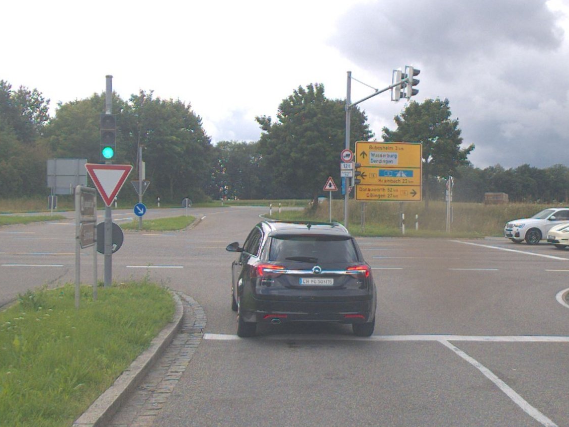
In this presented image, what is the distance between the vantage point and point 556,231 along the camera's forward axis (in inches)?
1296

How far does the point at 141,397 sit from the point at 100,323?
2.79m

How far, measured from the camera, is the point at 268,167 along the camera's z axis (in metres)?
72.5

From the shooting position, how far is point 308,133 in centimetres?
6755

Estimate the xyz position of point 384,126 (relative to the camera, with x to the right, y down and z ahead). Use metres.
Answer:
(7.08, -5.89, 57.35)

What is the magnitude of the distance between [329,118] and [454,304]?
56879mm

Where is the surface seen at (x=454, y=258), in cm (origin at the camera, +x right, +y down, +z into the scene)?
(558, 141, 2631)

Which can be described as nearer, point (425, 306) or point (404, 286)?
point (425, 306)

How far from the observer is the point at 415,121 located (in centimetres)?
5656

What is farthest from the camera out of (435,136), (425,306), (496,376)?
(435,136)

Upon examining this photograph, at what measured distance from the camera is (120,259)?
932 inches

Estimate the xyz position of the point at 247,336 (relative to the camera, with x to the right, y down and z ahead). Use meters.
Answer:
(-0.47, 1.52, 10.62)

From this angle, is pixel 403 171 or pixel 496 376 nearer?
pixel 496 376

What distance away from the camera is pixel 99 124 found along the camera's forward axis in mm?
79494

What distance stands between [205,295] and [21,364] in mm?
8356

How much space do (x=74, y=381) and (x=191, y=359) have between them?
221 centimetres

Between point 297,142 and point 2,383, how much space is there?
63.1 metres

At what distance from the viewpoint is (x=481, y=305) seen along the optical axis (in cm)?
1456

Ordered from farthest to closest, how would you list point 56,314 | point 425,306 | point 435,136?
point 435,136, point 425,306, point 56,314

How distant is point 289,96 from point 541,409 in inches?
2596

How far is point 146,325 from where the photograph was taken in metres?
10.0

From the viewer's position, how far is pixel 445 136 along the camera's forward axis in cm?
5600
